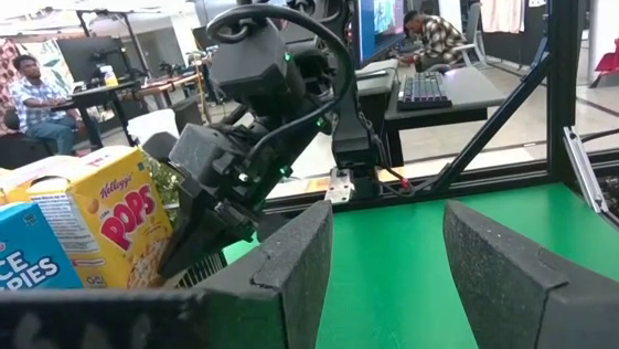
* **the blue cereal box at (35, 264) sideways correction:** 8.2 inches to the left
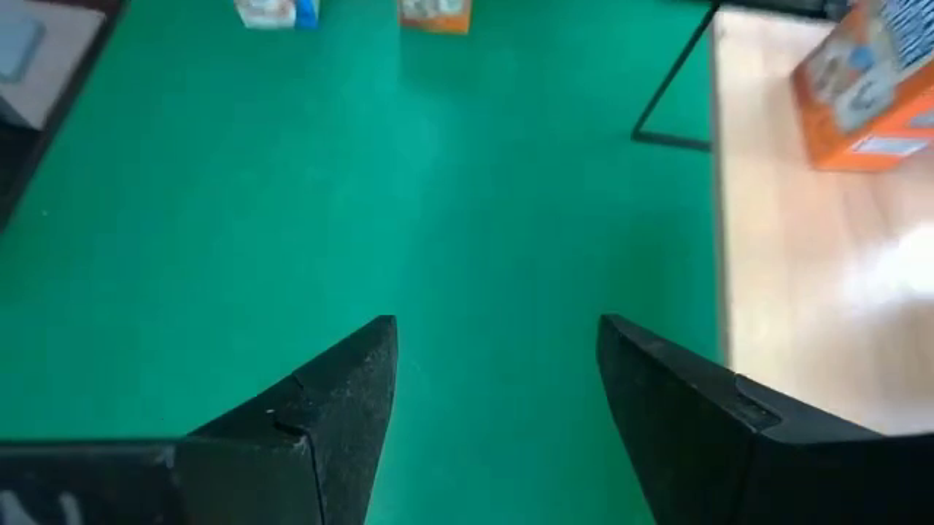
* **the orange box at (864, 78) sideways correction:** 7.7 inches to the right
